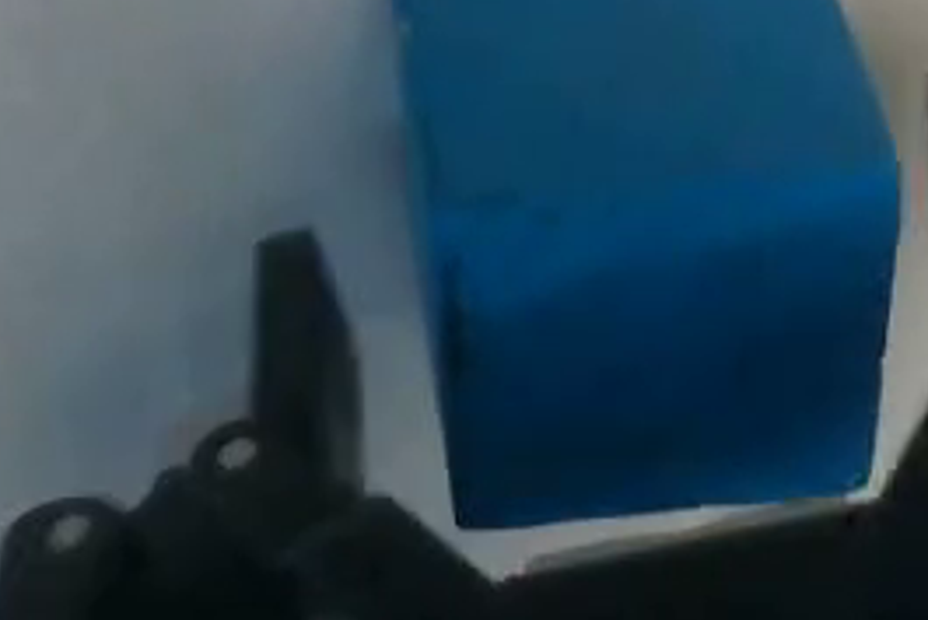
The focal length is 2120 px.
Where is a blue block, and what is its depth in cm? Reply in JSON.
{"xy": [660, 190], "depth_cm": 21.4}
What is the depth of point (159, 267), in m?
0.282
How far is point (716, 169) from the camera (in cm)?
21.5
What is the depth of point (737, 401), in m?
0.232
